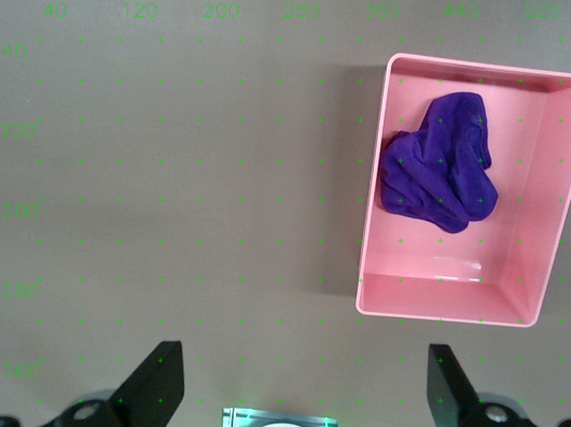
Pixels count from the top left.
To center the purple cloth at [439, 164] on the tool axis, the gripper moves 147 mm right and 64 mm up.
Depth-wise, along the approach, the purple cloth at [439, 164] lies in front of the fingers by 392 mm.
